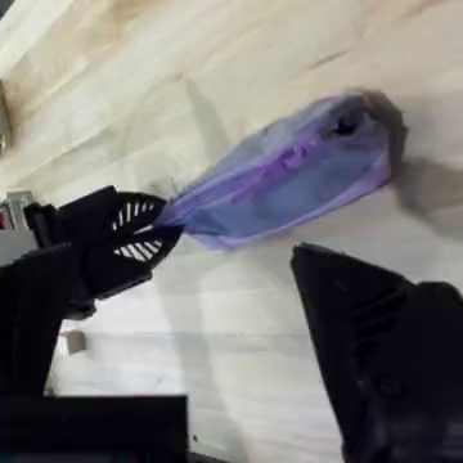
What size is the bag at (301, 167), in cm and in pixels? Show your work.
Actual span ≈ 17.8 cm
Endpoints: (184, 226), (388, 124)
Apparent span = √((388 − 184)² + (226 − 124)²) = 228 px
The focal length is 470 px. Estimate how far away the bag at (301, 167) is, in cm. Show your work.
Depth = focal length × actual span / apparent span = 470 × 17.8 / 228 = 36.7 cm
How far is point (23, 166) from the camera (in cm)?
82.0
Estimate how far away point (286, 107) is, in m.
0.416
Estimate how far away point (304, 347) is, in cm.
43.9
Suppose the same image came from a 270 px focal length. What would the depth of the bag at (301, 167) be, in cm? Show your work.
Depth = focal length × actual span / apparent span = 270 × 17.8 / 228 = 21.1 cm
